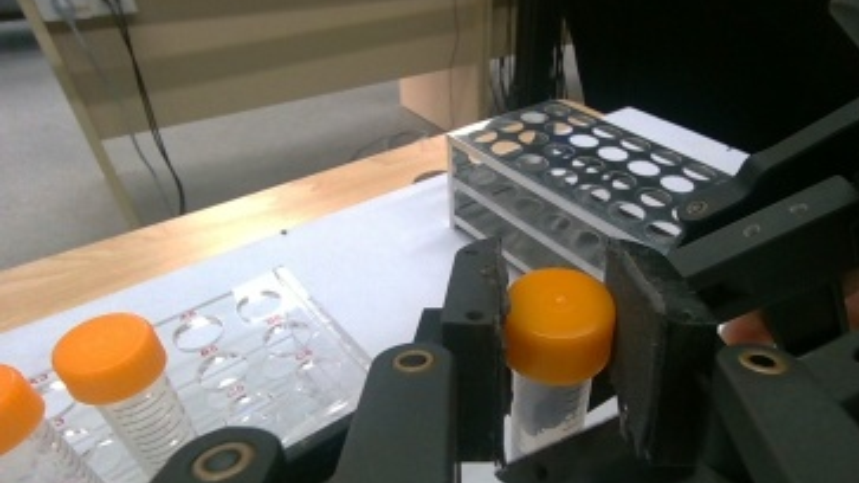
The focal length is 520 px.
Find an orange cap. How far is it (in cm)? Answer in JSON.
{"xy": [562, 316], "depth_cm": 9.5}
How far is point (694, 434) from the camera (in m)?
0.08
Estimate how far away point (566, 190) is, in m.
0.28
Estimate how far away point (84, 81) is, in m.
1.16
